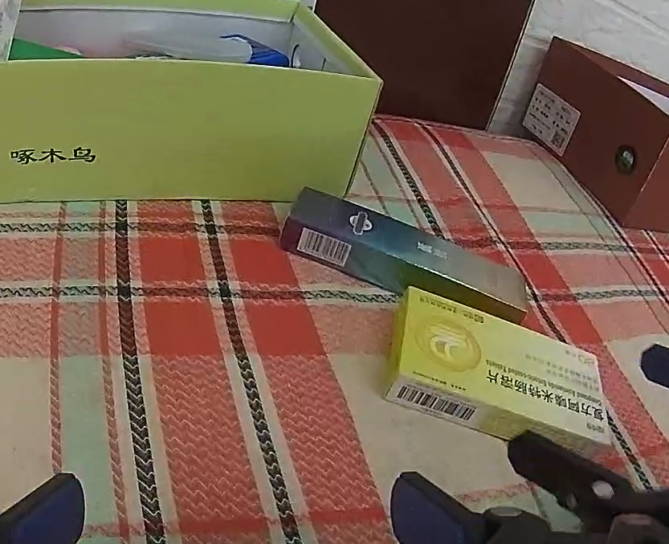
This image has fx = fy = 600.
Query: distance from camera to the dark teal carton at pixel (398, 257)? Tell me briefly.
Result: 0.326 m, roughly.
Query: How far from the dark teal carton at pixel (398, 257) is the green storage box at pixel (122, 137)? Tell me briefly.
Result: Close to 0.162 m.
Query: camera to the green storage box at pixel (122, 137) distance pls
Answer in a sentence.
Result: The green storage box at pixel (122, 137) sits about 0.300 m away.
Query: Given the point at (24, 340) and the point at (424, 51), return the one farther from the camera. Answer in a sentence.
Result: I think the point at (424, 51).
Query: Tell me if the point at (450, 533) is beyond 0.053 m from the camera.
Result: yes
